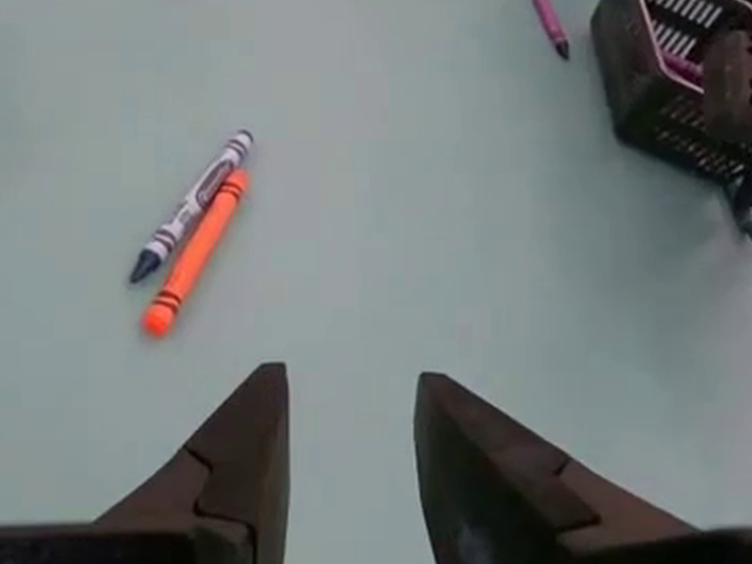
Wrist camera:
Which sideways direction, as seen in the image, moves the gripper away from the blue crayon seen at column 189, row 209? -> right
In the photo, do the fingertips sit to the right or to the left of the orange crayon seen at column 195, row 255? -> right
